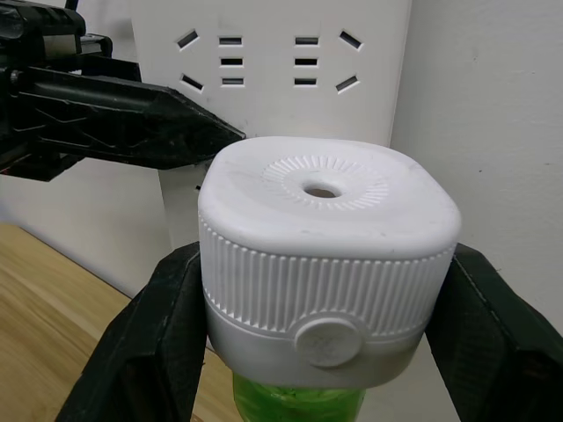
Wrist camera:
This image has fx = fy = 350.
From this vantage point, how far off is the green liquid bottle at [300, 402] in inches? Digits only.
3.4

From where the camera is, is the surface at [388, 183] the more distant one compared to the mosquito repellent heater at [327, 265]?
Yep

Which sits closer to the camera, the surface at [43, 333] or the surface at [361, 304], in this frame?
surface at [361, 304]

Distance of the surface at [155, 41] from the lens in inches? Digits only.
4.5

